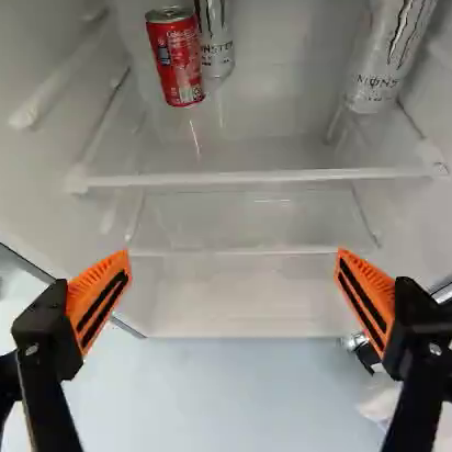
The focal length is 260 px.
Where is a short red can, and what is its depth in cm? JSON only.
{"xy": [177, 57], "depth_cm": 29.8}
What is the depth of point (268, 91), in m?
0.471
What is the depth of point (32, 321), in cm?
10.7
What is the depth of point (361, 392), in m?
0.473
